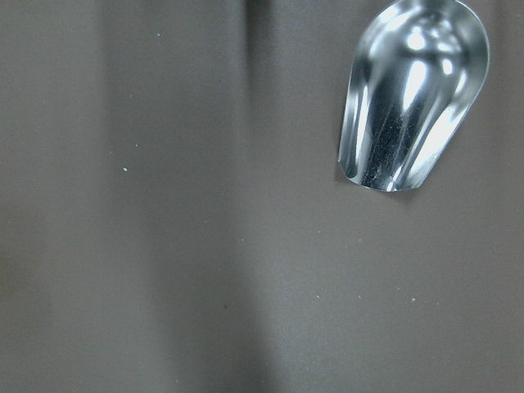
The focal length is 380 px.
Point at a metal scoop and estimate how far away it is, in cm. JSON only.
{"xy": [413, 98], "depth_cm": 29.4}
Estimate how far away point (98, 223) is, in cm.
33.3
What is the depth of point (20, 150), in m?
0.332
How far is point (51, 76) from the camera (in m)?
0.326
